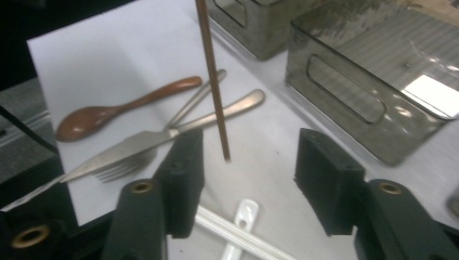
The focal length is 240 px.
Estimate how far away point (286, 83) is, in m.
0.283
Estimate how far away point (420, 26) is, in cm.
31.7
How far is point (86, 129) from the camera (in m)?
0.265
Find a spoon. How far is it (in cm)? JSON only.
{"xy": [88, 119], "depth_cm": 26.8}
